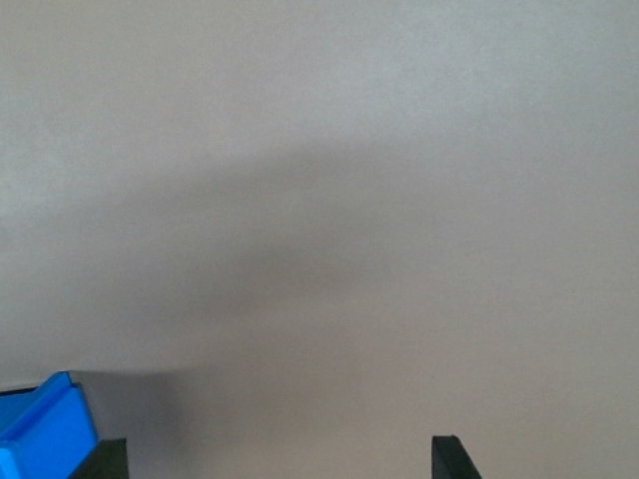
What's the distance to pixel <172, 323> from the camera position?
56.5 cm
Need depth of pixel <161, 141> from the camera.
52.0 cm
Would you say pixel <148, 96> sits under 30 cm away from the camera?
nope
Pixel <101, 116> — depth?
51.8 cm
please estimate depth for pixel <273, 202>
52.8 cm
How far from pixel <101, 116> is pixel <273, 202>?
19.3 cm
